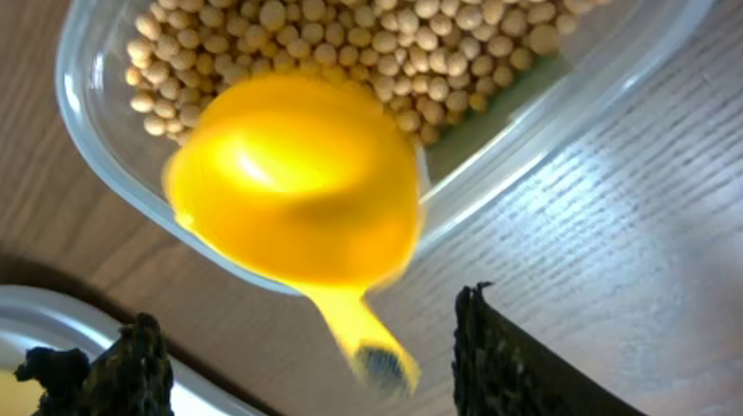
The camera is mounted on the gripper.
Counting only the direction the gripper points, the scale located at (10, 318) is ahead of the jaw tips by 14.9 cm.
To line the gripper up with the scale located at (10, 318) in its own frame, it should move 15.3 cm to the left and 11.8 cm down.
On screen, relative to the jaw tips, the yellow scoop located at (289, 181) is higher.
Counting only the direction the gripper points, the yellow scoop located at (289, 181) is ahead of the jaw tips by 5.4 cm.
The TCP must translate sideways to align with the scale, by 15.3 cm to the left.
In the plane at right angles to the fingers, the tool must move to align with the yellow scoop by 0.1 cm to the left and 1.0 cm up.
